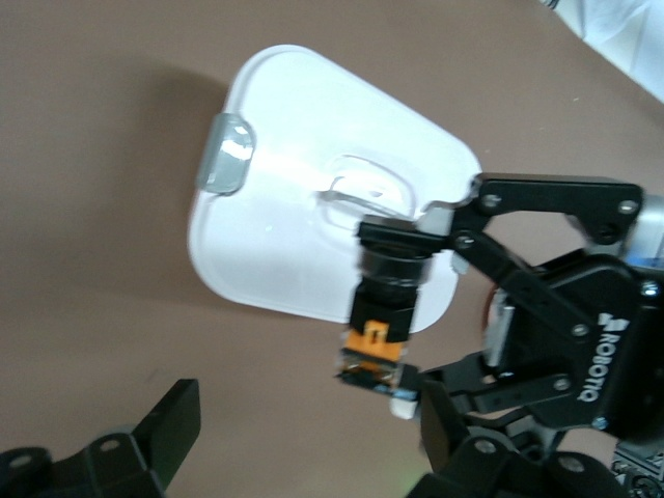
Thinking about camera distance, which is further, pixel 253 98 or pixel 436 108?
pixel 436 108

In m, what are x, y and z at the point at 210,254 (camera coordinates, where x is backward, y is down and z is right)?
(-0.334, 0.001, -0.104)

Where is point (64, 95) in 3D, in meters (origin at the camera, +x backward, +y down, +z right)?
(-0.390, -0.154, -0.265)

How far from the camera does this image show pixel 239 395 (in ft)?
1.754

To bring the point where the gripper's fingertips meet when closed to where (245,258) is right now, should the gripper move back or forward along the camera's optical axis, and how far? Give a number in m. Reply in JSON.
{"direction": "forward", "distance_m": 0.186}

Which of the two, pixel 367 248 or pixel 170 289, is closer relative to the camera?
pixel 367 248

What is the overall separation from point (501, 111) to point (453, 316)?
0.379m

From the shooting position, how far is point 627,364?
0.542ft

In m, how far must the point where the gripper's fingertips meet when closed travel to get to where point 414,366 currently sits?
0.059

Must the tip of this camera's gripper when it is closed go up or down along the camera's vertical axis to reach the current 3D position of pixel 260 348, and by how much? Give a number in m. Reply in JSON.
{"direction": "down", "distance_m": 0.065}

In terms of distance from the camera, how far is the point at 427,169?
1.465 ft

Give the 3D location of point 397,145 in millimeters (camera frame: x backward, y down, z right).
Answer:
(-420, -113, 65)

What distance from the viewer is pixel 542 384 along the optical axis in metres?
0.171

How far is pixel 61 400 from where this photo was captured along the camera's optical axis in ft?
1.406

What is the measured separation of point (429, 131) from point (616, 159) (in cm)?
76.9

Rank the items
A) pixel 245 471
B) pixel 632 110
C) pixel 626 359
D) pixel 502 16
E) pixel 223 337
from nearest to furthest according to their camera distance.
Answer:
1. pixel 626 359
2. pixel 223 337
3. pixel 245 471
4. pixel 502 16
5. pixel 632 110

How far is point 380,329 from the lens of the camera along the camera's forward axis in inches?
6.95

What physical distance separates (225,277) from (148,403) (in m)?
0.242

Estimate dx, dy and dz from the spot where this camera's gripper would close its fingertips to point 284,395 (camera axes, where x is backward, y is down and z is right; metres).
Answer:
(-0.407, 0.140, -0.061)

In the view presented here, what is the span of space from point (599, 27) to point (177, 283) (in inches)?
37.71

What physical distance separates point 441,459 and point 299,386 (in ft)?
1.590

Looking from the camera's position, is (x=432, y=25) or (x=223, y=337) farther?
(x=432, y=25)

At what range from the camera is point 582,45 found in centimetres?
81.2

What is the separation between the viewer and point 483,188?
0.154 m

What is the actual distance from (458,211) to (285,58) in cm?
25.3

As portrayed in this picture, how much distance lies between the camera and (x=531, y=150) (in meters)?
0.776

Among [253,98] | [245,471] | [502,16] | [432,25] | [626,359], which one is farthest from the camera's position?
[502,16]
